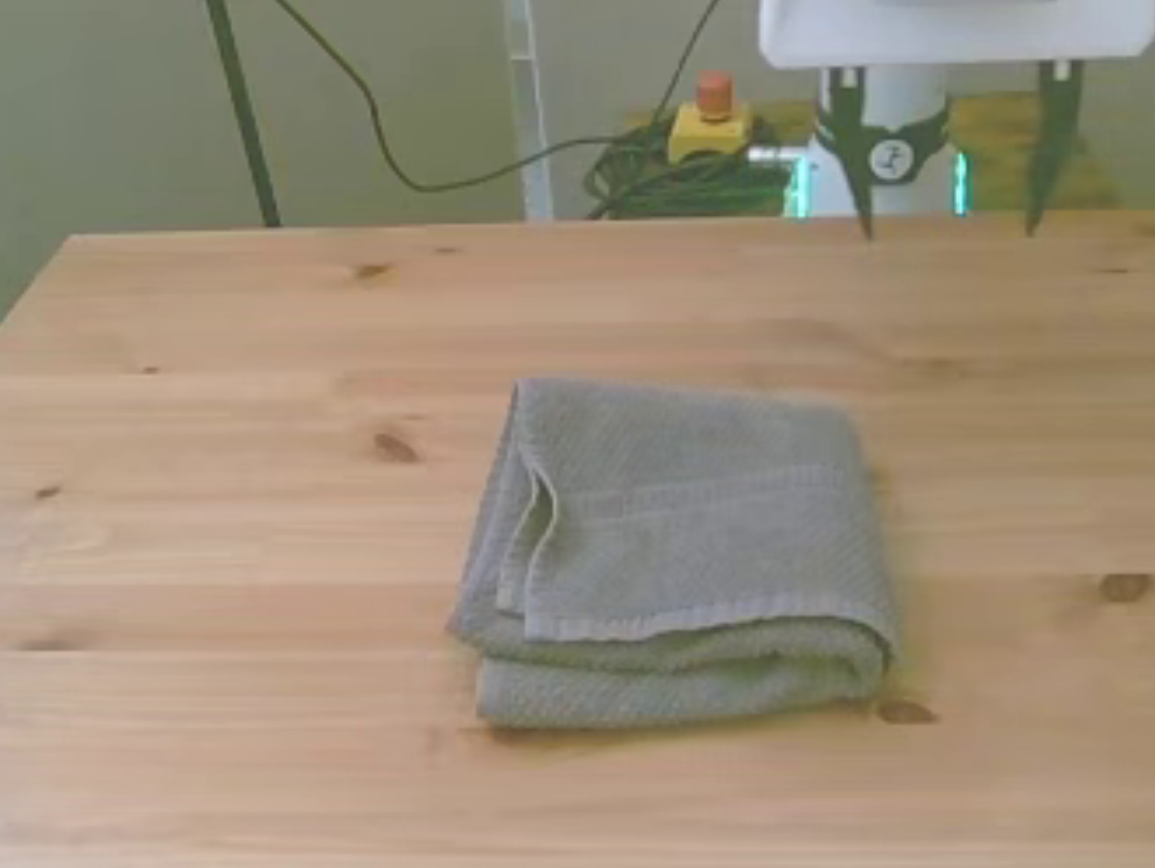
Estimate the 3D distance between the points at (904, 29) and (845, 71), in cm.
3.8
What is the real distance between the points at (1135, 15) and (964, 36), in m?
0.084
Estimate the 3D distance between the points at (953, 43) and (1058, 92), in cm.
6.2
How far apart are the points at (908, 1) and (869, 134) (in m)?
0.074
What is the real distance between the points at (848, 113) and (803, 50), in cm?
4.3
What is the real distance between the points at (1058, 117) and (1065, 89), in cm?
1.5
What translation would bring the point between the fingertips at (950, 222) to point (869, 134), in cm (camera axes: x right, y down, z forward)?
-4.8, -4.4, -2.8
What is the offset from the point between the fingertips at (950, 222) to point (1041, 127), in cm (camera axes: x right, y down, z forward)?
4.0, -4.6, -3.8
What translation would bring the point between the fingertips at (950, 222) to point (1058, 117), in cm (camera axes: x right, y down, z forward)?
4.8, -5.1, -4.2
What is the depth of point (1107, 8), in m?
0.684
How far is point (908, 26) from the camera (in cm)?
69.7
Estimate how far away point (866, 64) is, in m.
0.718
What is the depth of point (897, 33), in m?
0.699
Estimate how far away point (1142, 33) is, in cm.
68.8
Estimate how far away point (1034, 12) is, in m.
0.688
